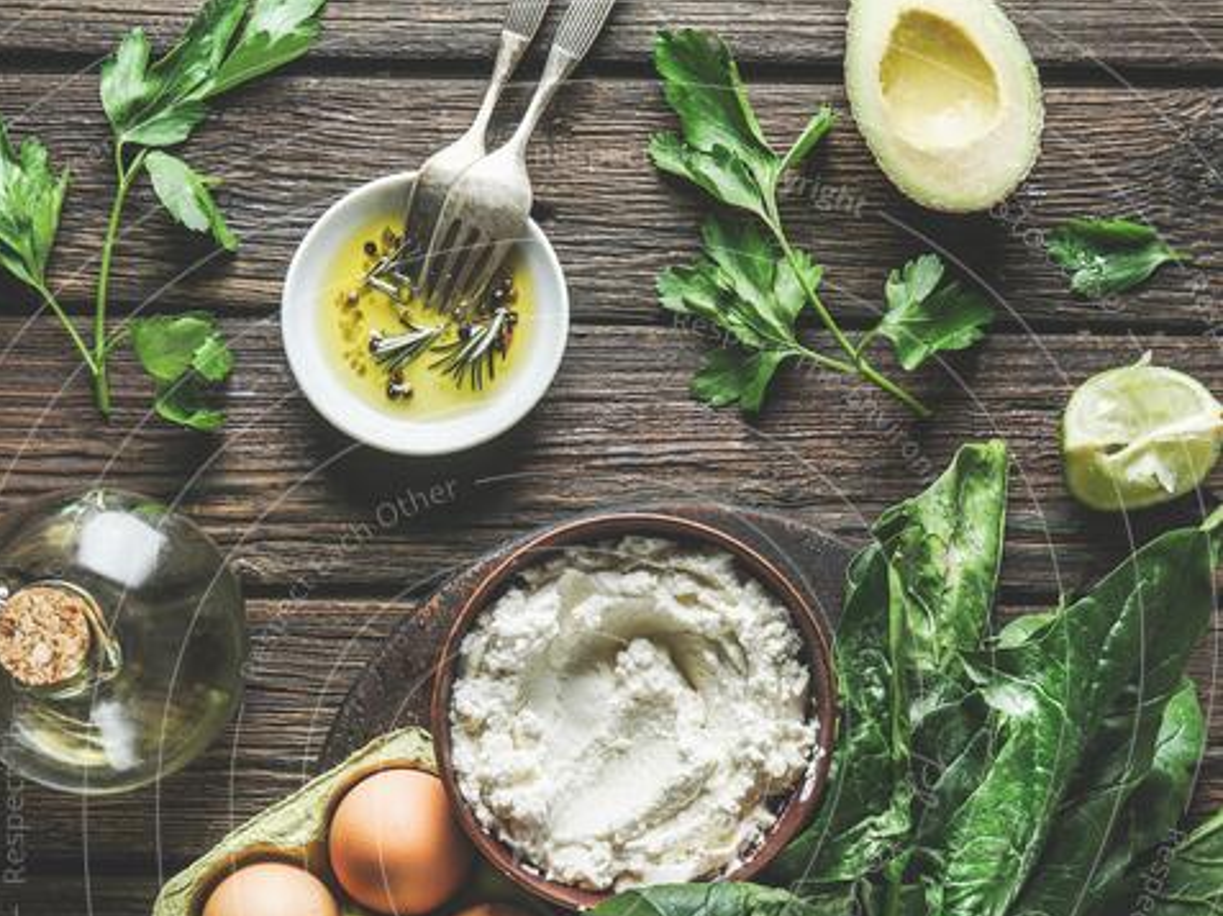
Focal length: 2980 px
Query: Planning a pinch grasp: is the ricotta cheese narrower than the 2 inches finger gap?
Result: No
Query: The small wooden bowl at (642, 529) width?
Result: 4.8 inches
Query: The flat-leaf parsley bunch at (142, 147) is how far from the camera?
Result: 38.1 inches
Query: Give me the depth of the small wooden bowl at (642, 529).
Result: 35.7 inches
Query: How much distance lies between the avocado half at (937, 67) and the small wooden bowl at (642, 529), point to point?
Result: 7.7 inches
Query: How far into the scene is the avocado half at (937, 67), counting from the camera?
Result: 38.1 inches
Query: What's the distance from my viewpoint to the ricotta cheese?
Result: 35.9 inches
